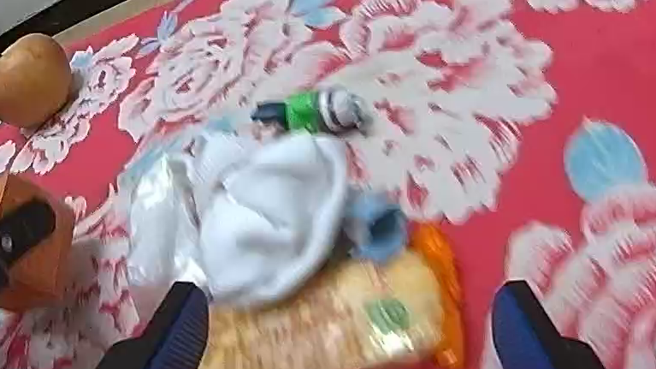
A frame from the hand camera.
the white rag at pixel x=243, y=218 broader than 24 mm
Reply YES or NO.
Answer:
YES
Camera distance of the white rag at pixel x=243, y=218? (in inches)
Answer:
Depth: 6.2 in.
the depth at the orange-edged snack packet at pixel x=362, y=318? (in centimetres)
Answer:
Somewhere near 15.3 cm.
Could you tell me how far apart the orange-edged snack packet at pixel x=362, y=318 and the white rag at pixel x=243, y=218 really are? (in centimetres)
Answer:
Estimated: 4.7 cm.
